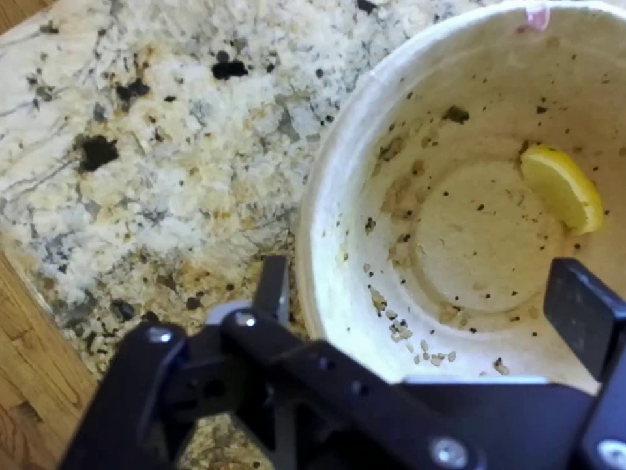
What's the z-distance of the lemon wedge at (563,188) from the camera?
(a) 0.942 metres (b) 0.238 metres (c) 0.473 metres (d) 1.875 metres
b
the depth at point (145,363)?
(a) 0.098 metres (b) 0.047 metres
a
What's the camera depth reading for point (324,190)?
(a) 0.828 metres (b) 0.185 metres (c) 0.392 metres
b
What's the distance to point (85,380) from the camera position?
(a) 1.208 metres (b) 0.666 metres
a
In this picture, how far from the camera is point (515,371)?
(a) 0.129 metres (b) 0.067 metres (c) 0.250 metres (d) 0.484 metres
c
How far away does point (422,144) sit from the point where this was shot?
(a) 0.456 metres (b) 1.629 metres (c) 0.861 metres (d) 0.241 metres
d
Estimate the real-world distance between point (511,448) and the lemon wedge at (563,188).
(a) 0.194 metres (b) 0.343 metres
a
